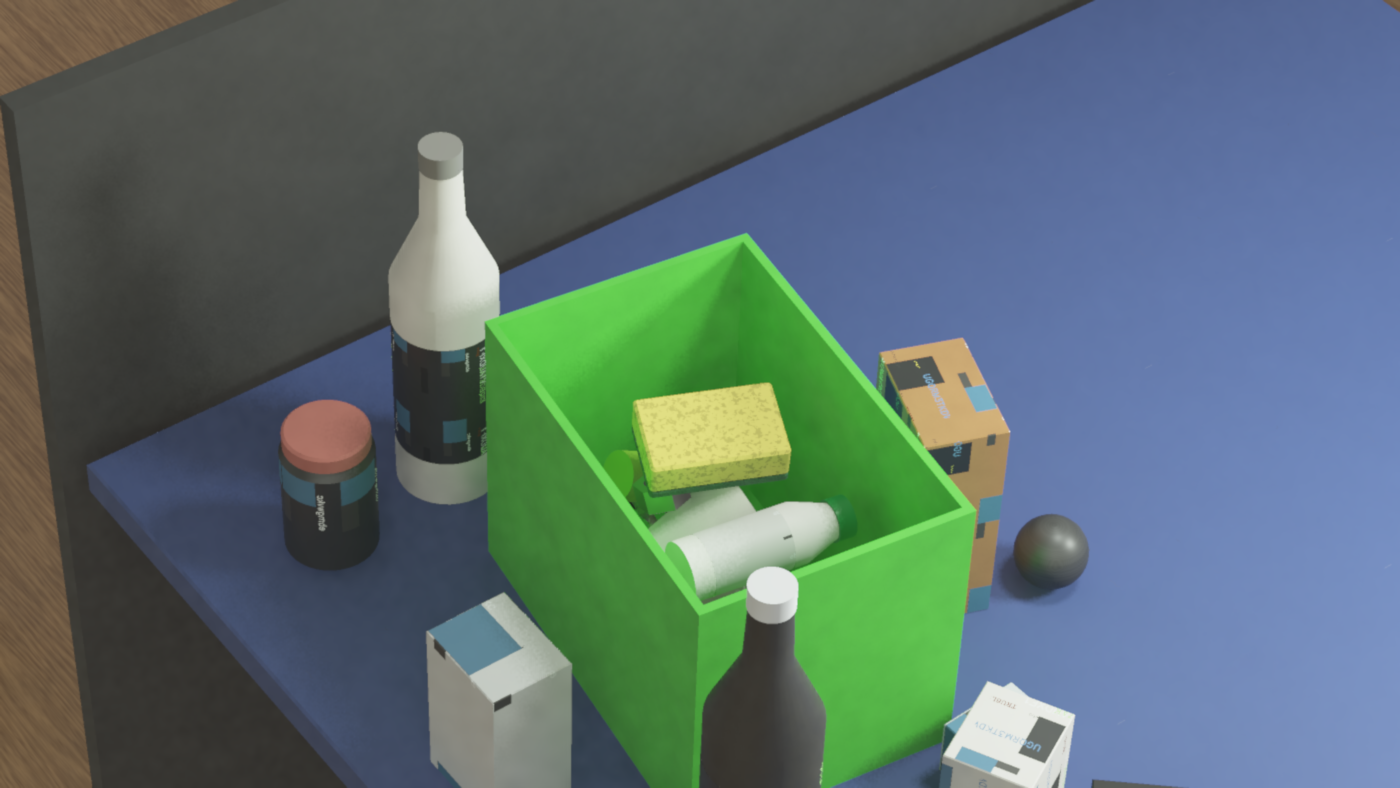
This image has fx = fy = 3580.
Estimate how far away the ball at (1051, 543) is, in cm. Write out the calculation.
Physical size ≈ 5.2 cm
Edge pixels: (1051, 514), (1051, 589)
Size in pixels = 589 - 514 = 75 px
Distance = focal length × physical size / size in pixels = 3580 × 5.2 / 75 = 248.2 cm
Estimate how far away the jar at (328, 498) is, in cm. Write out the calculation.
Physical size ≈ 12.3 cm
Edge pixels: (323, 400), (333, 570)
Size in pixels = √((333 - 323)² + (570 - 400)²) = 170 px
Distance = focal length × physical size / size in pixels = 3580 × 12.3 / 170 = 259.0 cm
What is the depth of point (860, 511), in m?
2.42
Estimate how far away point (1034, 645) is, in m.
2.49
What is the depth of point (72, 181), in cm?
245.1
